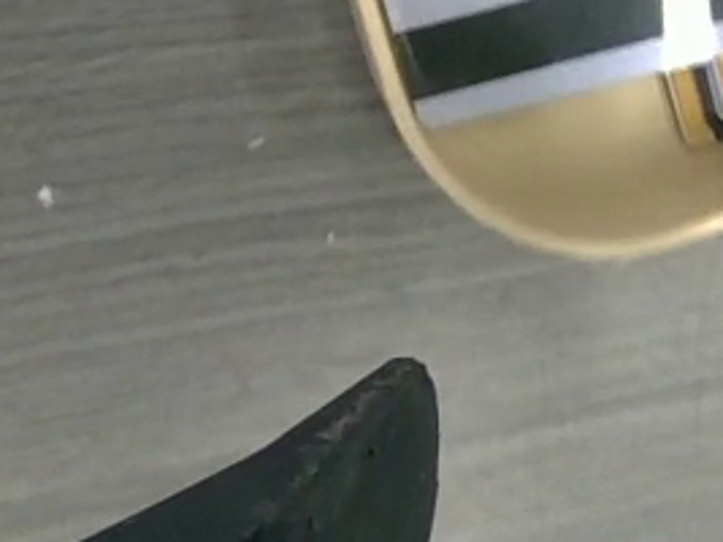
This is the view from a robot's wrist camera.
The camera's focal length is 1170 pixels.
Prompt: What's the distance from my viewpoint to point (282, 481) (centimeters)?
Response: 10.7 cm

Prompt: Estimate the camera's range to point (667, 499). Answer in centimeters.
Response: 24.8 cm

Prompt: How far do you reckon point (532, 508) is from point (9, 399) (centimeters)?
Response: 10.1 cm

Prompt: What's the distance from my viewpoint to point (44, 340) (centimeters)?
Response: 23.1 cm

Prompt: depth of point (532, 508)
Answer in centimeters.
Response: 24.6 cm

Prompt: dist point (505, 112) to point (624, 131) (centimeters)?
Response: 2.3 cm

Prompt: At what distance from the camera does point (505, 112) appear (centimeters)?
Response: 21.6 cm

